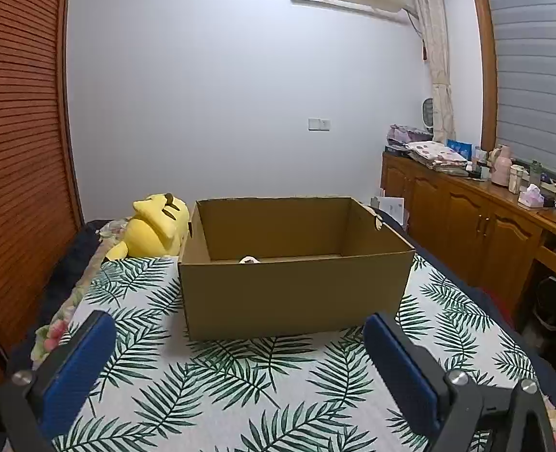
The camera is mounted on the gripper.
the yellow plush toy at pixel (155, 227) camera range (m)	1.0
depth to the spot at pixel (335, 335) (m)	0.4
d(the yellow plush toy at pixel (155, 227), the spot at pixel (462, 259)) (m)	1.7
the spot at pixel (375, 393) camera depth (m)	0.3
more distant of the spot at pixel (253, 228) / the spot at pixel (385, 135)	spot at pixel (385, 135)
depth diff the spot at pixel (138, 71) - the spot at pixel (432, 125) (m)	-0.4
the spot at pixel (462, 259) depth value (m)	1.5
